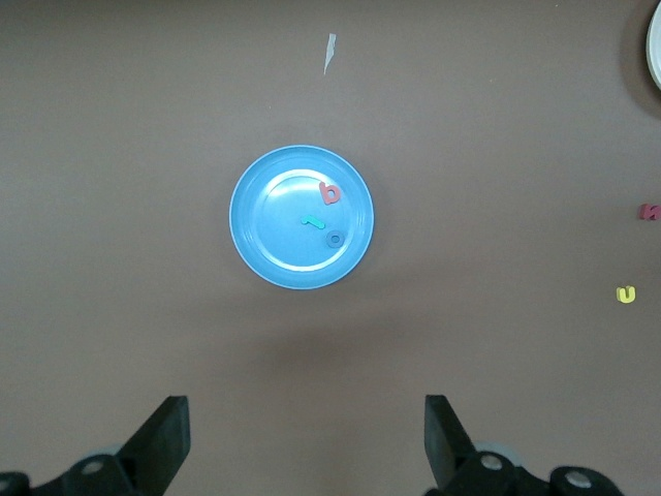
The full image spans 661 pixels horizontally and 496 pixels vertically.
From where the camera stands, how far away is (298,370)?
0.601m

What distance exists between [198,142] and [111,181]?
0.445 ft

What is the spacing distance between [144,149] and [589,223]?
0.651 m

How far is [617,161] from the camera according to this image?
1.896ft

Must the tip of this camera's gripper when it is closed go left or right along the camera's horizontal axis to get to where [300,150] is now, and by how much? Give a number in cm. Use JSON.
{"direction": "left", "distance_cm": 3.6}

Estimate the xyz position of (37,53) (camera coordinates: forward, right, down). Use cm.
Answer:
(53.3, -39.7, -26.7)

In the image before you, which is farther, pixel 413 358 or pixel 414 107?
pixel 413 358

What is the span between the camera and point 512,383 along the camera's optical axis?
2.023 ft

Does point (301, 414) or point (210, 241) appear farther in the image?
point (301, 414)

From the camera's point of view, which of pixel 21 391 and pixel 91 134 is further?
pixel 21 391

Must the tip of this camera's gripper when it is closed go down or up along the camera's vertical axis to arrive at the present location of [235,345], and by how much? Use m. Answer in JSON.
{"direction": "down", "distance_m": 0.076}

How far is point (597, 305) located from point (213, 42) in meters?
0.677

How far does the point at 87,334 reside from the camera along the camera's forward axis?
583mm

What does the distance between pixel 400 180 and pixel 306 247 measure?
16.5 cm

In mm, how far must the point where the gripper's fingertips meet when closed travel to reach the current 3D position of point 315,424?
492

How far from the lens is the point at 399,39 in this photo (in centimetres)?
54.7

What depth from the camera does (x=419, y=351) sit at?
604 millimetres

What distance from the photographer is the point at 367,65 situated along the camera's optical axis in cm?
55.0

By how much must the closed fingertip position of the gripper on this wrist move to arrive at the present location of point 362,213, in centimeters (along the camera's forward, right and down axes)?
(39.8, 5.0, -11.7)

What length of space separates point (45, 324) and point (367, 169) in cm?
51.8

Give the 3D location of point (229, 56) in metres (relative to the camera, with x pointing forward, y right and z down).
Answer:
(0.542, -0.142, -0.267)

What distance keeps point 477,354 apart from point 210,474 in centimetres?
45.3

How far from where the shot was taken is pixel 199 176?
0.561m

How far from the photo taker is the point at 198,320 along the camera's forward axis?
1.924ft

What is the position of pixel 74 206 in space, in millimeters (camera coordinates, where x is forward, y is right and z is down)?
(560, -365, -65)
